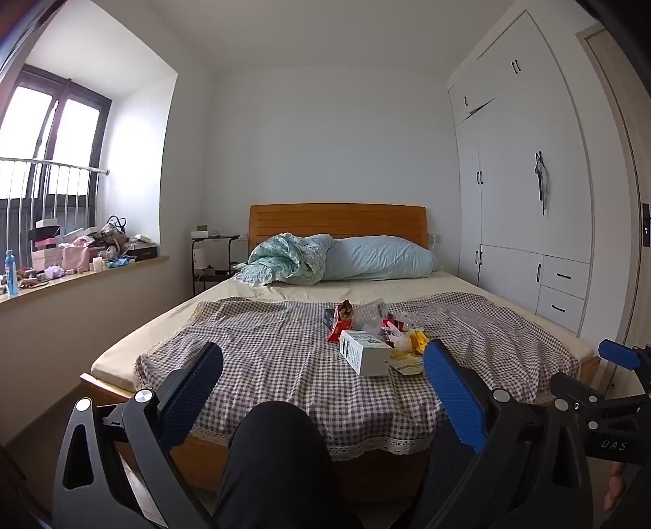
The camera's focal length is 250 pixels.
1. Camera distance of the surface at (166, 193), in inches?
68.3 inches
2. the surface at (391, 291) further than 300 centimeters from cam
nope
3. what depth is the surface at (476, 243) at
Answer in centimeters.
208.6 centimeters
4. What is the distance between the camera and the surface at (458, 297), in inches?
44.2 inches
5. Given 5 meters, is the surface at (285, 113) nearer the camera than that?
yep
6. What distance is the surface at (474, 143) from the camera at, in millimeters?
1921 millimeters
